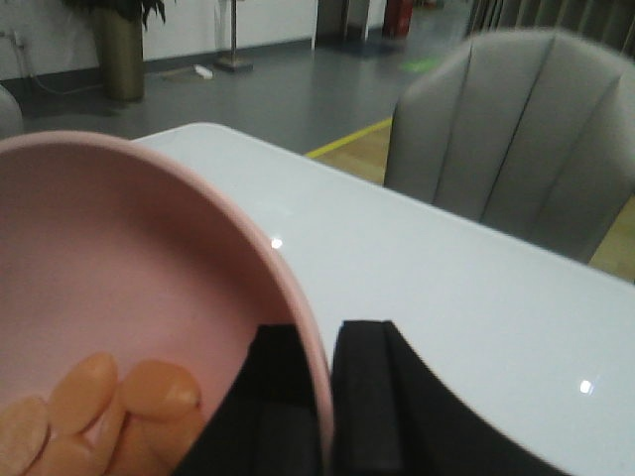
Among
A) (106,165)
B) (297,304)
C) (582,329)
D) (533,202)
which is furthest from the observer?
(533,202)

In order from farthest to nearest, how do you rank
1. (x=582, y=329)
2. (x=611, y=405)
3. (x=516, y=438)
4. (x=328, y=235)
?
1. (x=328, y=235)
2. (x=582, y=329)
3. (x=611, y=405)
4. (x=516, y=438)

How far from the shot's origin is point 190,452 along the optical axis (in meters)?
0.075

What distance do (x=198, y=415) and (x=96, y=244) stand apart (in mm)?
60

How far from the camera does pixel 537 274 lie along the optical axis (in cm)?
55.1

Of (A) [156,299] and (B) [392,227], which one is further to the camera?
(B) [392,227]

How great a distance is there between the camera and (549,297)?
0.516 metres

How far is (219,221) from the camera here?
11.8cm

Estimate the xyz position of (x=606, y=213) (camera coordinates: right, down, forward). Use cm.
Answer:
(51.1, -2.3, 86.2)

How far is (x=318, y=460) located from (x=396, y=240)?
51.2 centimetres

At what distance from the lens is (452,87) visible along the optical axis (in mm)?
1018

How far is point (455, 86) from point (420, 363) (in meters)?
1.013

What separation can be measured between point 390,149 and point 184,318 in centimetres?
96.7

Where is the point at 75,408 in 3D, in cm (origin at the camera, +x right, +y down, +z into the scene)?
(-7.4, 5.6, 15.2)

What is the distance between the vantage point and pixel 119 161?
118 millimetres

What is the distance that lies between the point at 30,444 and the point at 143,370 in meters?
0.037

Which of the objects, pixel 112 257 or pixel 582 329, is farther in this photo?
pixel 582 329

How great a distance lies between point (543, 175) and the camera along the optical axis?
3.220ft

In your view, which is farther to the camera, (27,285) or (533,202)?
(533,202)

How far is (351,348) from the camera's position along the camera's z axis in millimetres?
101

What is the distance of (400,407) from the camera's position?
87 mm

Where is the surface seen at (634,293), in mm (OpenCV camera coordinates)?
(348, 72, 537)

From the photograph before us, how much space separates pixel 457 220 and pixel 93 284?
54.9 cm
